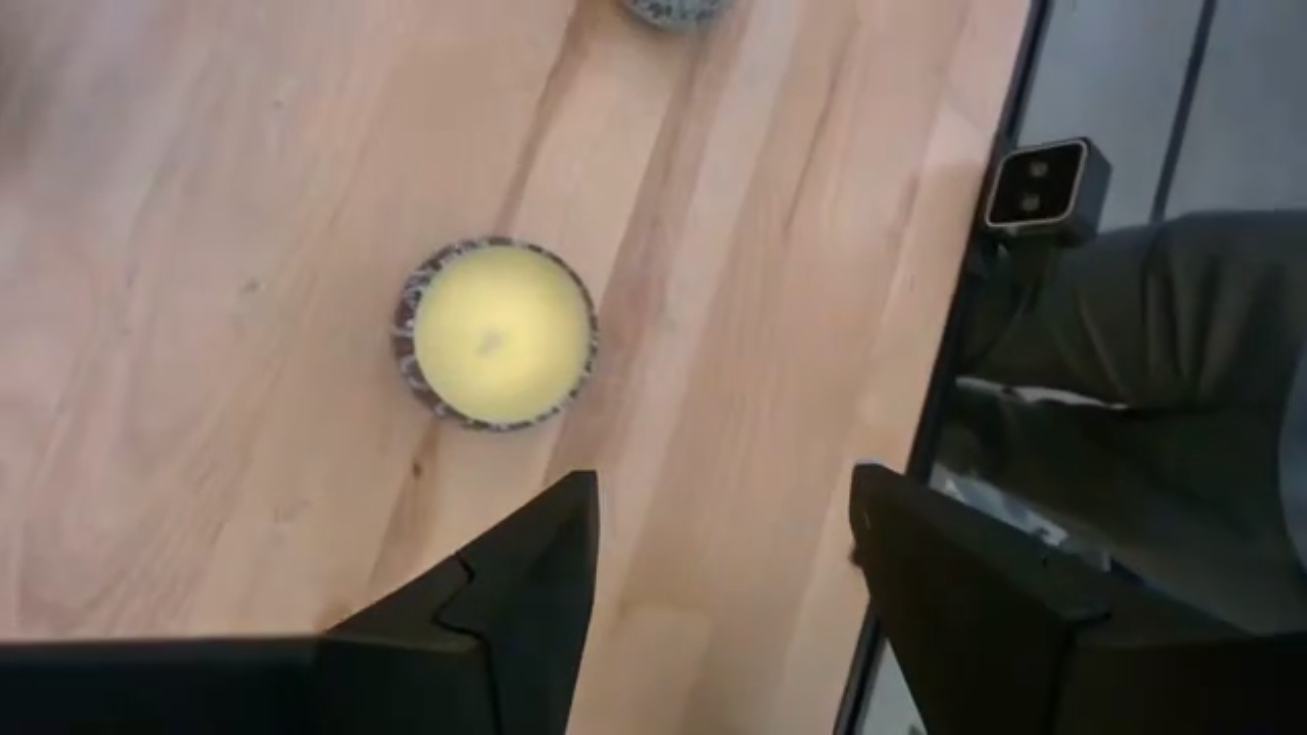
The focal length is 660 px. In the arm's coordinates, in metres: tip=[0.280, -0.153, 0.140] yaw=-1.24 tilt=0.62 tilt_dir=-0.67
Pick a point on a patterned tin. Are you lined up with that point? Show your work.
Patterned tin: pixel (495, 333)
Going straight down, the gripper lands at: (503, 426)
Offset right in the picture: about -0.002 m
Offset up in the picture: about 0.029 m
Picture right, in the arm's axes = (cos(yaw), sin(yaw)) = (cos(-1.24), sin(-1.24)) = (0.325, -0.946)
Picture up, in the arm's axes = (-sin(yaw), cos(yaw)) = (0.946, 0.325)
Move = offset right * picture right + offset up * picture up = -0.002 * (0.325, -0.946) + 0.029 * (0.946, 0.325) = (0.027, 0.011) m
New position = tip + move = (0.280, -0.153) + (0.027, 0.011) = (0.307, -0.142) m
Length of the move = sqrt(0.027^2 + 0.011^2) = 0.029 m
Lined up (within 0.02 m)? 0.029 >= 0.02, so no
